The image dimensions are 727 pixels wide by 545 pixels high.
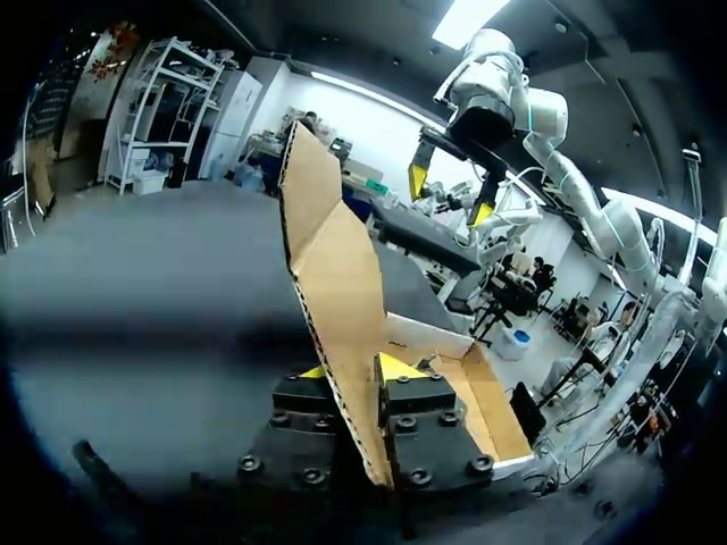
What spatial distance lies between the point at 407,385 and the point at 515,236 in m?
1.824

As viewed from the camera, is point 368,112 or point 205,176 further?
point 368,112

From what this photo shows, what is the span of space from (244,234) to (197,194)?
228mm

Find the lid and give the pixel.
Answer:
(329, 261)

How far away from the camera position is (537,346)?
2876 millimetres

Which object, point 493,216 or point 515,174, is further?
point 515,174

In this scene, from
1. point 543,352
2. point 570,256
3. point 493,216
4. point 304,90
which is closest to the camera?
point 493,216

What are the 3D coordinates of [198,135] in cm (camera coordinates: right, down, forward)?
(-255.9, -200.7, 260.1)

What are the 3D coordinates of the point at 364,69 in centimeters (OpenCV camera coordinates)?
(-2.6, -375.5, 344.2)

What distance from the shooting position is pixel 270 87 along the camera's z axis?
340.4 cm

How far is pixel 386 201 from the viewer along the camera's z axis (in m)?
1.944

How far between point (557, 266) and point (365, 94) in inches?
252.45

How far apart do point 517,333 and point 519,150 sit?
391.0cm

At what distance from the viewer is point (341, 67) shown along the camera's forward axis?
134.55 inches

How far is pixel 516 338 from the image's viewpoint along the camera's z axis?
2108 millimetres

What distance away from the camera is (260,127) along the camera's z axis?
3947mm

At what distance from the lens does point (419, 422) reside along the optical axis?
2.51 inches

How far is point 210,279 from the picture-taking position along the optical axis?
0.237 m
